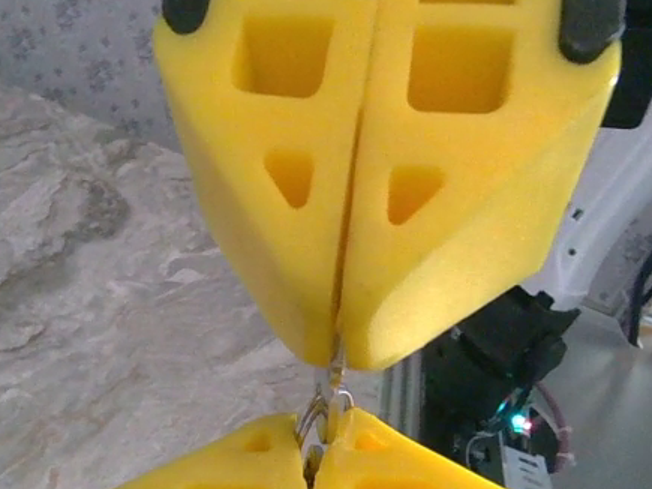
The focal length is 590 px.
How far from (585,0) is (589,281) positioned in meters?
0.414

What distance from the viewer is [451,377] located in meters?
0.510

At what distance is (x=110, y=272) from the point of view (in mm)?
517

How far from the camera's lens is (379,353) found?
0.063 m

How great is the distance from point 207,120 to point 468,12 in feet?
0.098

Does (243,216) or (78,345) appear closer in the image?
(243,216)

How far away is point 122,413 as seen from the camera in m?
0.404

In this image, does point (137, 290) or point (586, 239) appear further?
point (137, 290)

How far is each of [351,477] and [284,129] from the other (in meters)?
0.042

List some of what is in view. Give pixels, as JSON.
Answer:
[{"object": "small metal ring", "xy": [320, 408]}]

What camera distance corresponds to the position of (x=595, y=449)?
22.21 inches

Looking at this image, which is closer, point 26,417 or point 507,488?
point 26,417

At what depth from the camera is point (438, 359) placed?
53.1 cm

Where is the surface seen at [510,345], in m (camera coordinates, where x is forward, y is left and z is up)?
(0.451, -0.139, -0.076)

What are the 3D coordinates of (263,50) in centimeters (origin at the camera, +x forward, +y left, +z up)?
(6.8, 0.7, 2.3)

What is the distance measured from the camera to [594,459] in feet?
1.808

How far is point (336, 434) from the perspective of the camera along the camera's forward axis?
3.26 inches

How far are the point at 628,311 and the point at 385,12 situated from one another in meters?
0.823
